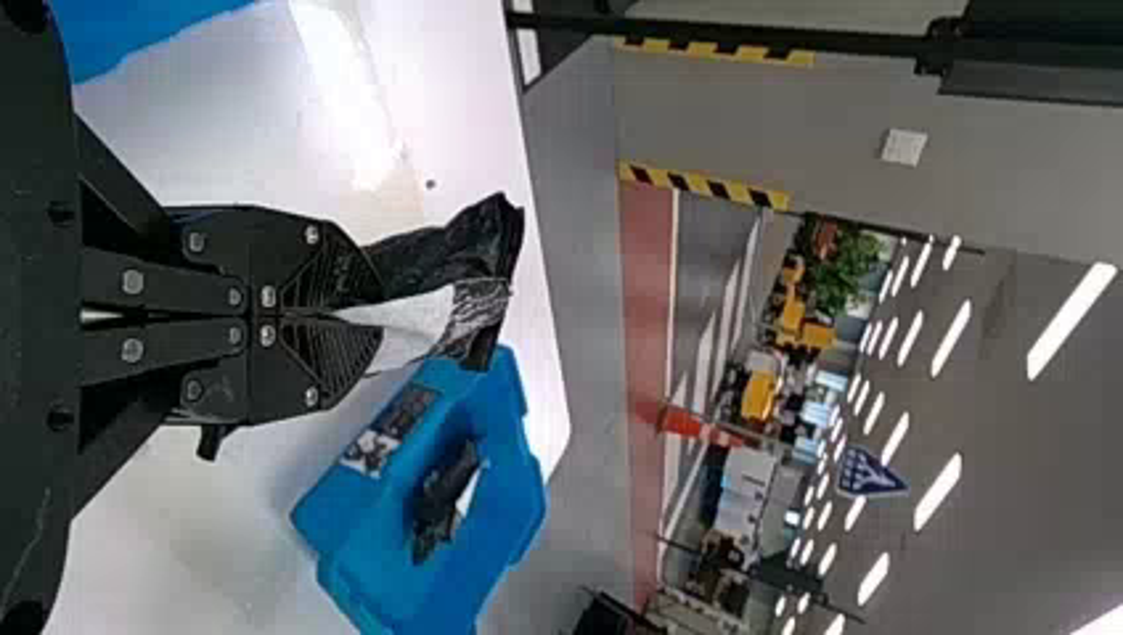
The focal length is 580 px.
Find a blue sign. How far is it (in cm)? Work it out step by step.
Location: (867, 480)
Opposite edges: (838, 470), (893, 470)
Size in pixels = 893 - 838 = 55 px
Real size ~ 38.7 cm
Depth = focal length * real size / size in pixels = 580 * 38.7 / 55 = 408.1 cm
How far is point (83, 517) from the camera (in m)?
0.300
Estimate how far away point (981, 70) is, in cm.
127.0
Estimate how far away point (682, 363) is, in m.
5.287
